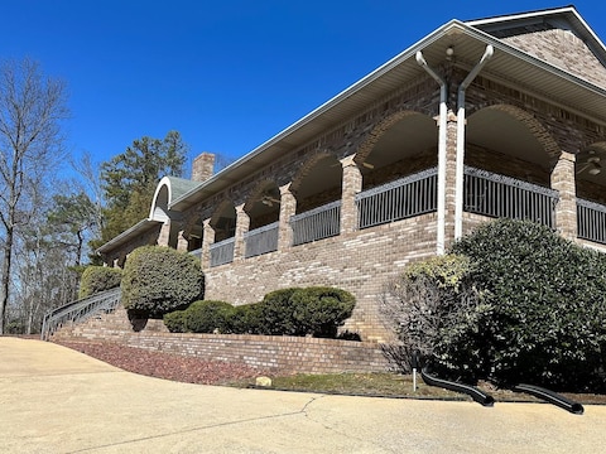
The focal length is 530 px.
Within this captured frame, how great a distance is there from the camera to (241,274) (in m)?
15.5

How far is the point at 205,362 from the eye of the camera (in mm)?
10289

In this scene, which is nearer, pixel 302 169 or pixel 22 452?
pixel 22 452

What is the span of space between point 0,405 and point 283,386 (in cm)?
328

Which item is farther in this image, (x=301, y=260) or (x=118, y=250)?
(x=118, y=250)

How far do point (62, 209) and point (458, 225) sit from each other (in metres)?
36.4

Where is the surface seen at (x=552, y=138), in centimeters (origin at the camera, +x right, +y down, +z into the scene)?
(492, -176, 1055)

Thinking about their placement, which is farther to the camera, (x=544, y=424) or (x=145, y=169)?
(x=145, y=169)

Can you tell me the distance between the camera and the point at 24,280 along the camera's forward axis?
37063 millimetres

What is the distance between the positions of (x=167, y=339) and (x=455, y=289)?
764 cm

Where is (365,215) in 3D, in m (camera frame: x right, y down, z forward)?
(1.31, -0.25, 11.17)

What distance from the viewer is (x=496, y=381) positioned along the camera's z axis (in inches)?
303

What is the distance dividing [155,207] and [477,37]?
17029 millimetres

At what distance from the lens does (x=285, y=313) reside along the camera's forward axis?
10.2 m

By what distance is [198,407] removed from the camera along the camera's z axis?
5418mm

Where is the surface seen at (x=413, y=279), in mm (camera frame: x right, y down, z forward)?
(1633, 774, 7898)

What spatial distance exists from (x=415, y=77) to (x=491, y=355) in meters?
5.26

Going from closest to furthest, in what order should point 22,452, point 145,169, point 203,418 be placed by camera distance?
point 22,452 < point 203,418 < point 145,169

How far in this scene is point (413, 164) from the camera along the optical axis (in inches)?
539

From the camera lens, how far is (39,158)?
2478 centimetres

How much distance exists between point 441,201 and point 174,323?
859 centimetres

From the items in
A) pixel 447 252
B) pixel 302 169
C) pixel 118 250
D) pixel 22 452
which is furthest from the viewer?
pixel 118 250

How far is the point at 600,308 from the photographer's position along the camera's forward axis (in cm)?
716
